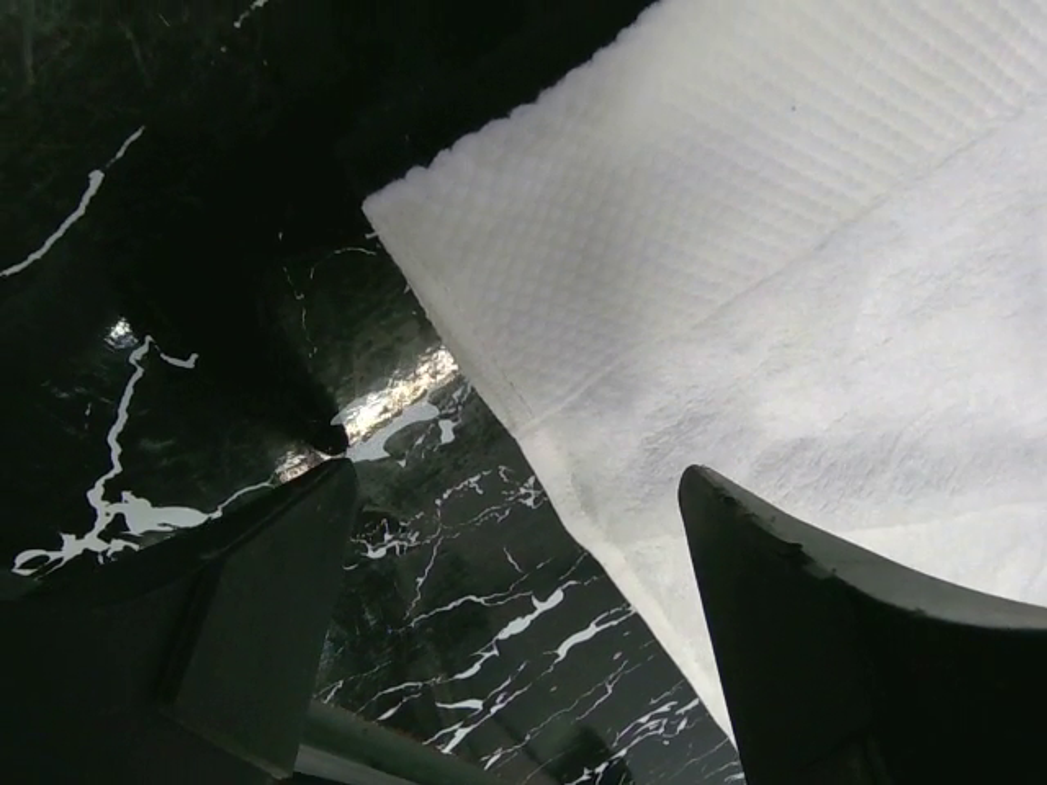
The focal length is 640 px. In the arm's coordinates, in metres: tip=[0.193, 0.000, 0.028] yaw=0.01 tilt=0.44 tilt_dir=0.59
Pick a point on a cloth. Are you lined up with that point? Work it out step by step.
Cloth: pixel (746, 254)
Going straight down, the gripper lands at: (485, 423)
Error right in the image ≈ 0.071 m
Error up in the image ≈ 0.037 m
Image right, in the arm's axes = (cos(yaw), sin(yaw)) = (cos(0.01), sin(0.01)) = (1.000, 0.010)
Image up, in the arm's axes = (-sin(yaw), cos(yaw)) = (-0.010, 1.000)
Move = error right · image right + error up · image up = 0.071 · (1.000, 0.010) + 0.037 · (-0.010, 1.000) = (0.071, 0.038) m
New position = tip + move = (0.193, 0.000) + (0.071, 0.038) = (0.264, 0.038) m
Length of the move = √(0.071² + 0.038²) = 0.081 m
Lined up (within 0.02 m)? 0.081 ≥ 0.02, so no
